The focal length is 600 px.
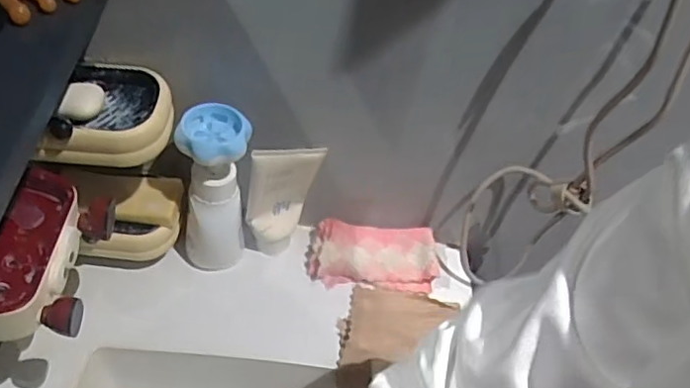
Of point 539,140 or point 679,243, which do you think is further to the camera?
point 539,140

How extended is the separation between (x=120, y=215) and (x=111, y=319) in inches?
4.40

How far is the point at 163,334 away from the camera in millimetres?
603

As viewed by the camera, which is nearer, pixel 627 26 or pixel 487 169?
pixel 627 26

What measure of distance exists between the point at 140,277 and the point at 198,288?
0.224ft

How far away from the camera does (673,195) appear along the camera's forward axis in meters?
0.266

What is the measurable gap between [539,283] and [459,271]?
392 millimetres

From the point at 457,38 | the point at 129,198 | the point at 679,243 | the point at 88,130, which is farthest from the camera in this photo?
the point at 129,198

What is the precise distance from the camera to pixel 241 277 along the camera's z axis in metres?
0.685

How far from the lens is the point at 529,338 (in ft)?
1.005

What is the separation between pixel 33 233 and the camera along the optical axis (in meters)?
0.466

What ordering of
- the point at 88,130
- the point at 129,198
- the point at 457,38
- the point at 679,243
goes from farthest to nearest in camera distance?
1. the point at 129,198
2. the point at 457,38
3. the point at 88,130
4. the point at 679,243

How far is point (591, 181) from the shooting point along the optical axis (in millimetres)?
595

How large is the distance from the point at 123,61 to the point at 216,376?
0.335 meters

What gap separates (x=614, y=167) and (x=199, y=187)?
0.391 m

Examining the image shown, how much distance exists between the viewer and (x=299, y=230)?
73.3cm

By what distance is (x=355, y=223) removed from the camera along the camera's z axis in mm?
730

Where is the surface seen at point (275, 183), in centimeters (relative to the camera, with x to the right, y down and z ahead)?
(-7.3, -0.9, 61.9)

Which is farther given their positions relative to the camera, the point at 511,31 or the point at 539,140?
the point at 539,140

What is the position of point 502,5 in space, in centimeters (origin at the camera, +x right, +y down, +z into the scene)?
(12.7, -15.4, 54.7)

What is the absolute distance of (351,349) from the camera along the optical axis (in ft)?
2.048

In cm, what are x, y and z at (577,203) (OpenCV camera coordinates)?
(21.9, 1.3, 61.3)

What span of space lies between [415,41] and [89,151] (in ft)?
1.004
